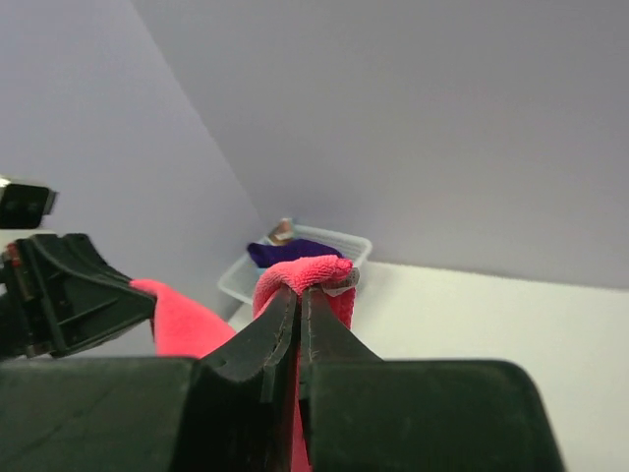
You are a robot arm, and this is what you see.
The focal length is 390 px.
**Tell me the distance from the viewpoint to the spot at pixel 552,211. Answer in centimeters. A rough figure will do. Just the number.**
63

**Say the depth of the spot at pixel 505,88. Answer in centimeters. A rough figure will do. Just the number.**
54

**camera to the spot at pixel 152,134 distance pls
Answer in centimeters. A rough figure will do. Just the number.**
87

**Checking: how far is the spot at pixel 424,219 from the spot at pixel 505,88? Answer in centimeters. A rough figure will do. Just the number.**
31

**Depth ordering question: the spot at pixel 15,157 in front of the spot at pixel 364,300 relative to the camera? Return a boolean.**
True

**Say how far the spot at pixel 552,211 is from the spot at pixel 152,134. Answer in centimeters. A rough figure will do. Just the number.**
81

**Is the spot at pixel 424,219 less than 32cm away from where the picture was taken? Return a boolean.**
False

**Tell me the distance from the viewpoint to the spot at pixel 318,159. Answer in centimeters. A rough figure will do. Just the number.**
83

